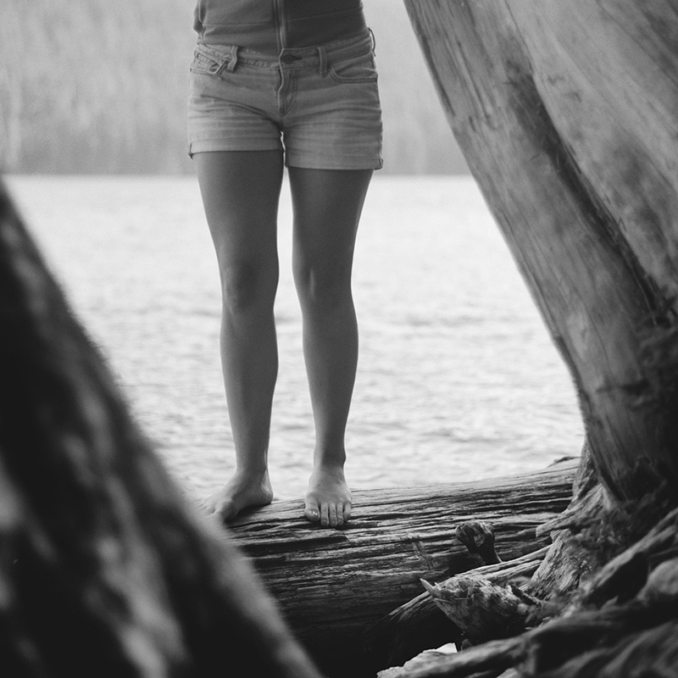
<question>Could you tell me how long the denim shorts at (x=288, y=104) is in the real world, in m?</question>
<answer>Roughly 0.38 meters at its longest.</answer>
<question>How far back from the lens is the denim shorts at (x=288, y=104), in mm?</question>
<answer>Approximately 2720 millimeters.</answer>
